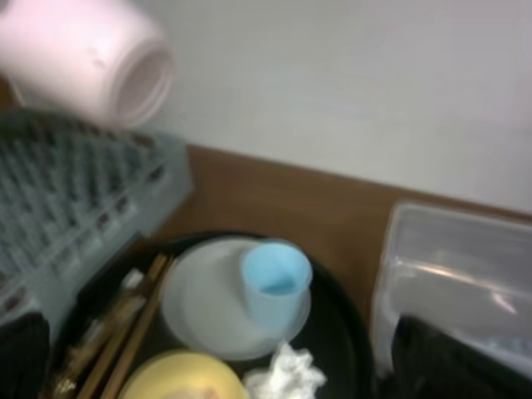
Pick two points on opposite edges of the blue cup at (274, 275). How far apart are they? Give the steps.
Physical span ≈ 9.8 cm
Edges: (256, 322), (287, 243)
Span in the image = √((287 − 256)² + (322 − 243)²) = 85 px
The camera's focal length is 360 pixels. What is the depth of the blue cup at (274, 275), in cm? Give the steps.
Distance from the camera = focal length × physical span / span in the image = 360 × 9.8 / 85 = 41.5 cm
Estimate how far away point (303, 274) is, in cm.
40.4
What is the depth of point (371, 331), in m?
0.414
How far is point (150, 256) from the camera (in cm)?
53.4
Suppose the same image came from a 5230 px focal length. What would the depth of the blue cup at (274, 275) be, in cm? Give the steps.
Distance from the camera = focal length × physical span / span in the image = 5230 × 9.8 / 85 = 603.0 cm
